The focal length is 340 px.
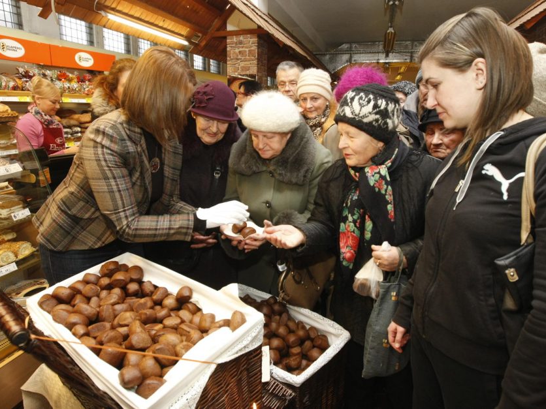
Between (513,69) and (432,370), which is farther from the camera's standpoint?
(432,370)

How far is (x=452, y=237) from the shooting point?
0.95 m

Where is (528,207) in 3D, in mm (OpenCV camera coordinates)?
(601, 8, 802)

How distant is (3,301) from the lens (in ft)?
2.45

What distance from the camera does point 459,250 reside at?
0.93 metres

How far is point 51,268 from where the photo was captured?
1.65 metres

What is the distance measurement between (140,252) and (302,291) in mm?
940

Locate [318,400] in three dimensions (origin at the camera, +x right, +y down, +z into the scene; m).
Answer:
(0.22, 0.95, 1.63)

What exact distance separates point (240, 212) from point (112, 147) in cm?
72

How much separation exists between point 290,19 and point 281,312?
27.6 feet

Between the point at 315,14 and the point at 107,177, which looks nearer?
the point at 107,177

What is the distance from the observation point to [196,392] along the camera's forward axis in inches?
33.3

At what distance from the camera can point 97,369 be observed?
854mm

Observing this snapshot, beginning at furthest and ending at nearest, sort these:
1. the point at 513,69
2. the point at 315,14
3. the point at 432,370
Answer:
the point at 315,14, the point at 432,370, the point at 513,69

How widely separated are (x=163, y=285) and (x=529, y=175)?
1.22 meters

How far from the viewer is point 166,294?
1.24 m

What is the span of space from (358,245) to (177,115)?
3.35ft

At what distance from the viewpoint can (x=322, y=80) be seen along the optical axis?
255 cm

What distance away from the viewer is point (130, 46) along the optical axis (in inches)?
370

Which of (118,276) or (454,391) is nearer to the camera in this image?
(454,391)

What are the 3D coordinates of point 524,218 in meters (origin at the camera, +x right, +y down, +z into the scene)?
(0.60, 0.03, 0.81)

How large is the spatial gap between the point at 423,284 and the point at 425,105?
576mm

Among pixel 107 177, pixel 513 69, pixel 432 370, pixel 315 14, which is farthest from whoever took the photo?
pixel 315 14
